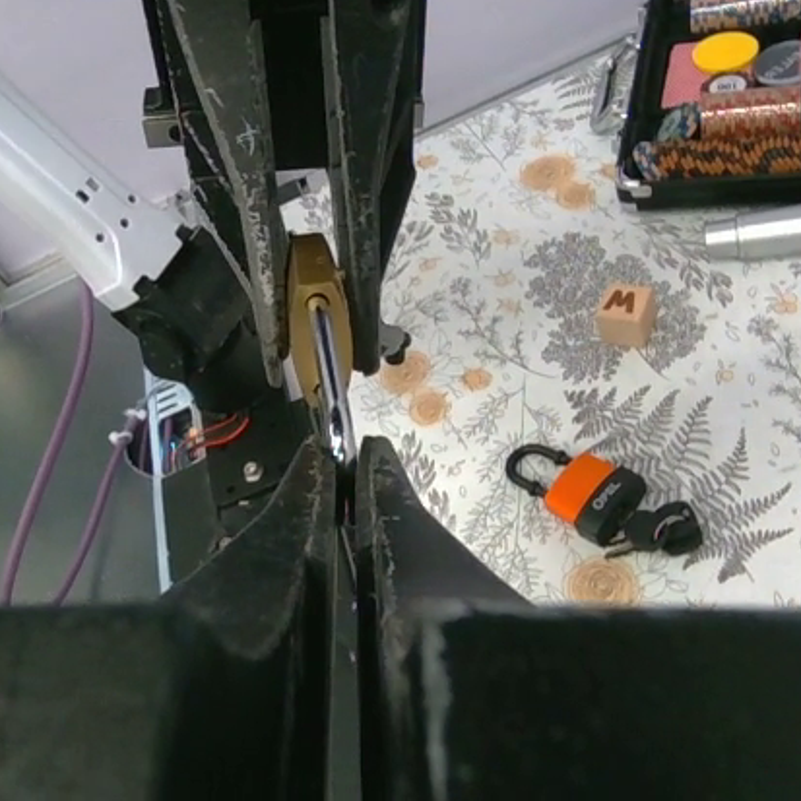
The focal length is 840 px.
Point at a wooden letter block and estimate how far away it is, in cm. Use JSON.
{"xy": [627, 311], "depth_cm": 54.3}
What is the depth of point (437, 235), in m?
0.697
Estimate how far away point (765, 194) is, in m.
0.576
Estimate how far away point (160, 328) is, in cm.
54.4
